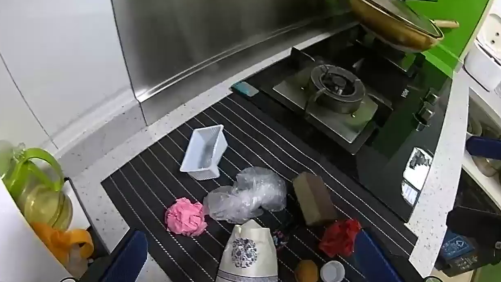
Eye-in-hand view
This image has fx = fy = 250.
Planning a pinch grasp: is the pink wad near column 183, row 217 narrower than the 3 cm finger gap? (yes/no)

No

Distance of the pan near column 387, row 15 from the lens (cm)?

Roughly 47.8 cm

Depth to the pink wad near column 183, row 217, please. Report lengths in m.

Roughly 0.291 m

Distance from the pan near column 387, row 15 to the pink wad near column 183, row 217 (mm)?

Roughly 633 mm

